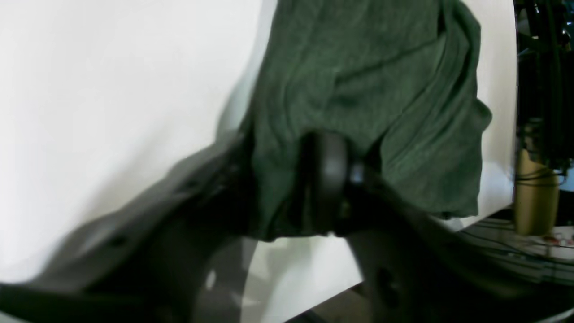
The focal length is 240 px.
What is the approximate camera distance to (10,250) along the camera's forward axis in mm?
71

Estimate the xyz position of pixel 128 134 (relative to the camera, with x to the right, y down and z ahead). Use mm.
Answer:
(-60, -11, 89)

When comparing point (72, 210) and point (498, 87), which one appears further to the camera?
point (498, 87)

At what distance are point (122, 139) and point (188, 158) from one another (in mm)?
24

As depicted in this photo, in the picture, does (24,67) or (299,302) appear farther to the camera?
(299,302)

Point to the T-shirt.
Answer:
(359, 90)

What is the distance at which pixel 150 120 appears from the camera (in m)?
0.093

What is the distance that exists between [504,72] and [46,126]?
70.1cm

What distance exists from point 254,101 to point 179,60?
1.36 inches

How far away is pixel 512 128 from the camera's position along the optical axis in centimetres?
58.9

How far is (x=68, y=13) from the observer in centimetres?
7.6

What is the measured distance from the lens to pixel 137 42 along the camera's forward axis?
0.291 feet

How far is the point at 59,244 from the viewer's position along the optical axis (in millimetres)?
78

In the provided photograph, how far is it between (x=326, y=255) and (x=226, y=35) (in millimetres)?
141

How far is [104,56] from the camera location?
8.3 cm

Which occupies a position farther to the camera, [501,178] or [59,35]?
[501,178]

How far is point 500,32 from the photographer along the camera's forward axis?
47.3 cm

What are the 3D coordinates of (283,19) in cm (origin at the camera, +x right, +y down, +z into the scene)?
(-0.4, -7.3, 12.3)
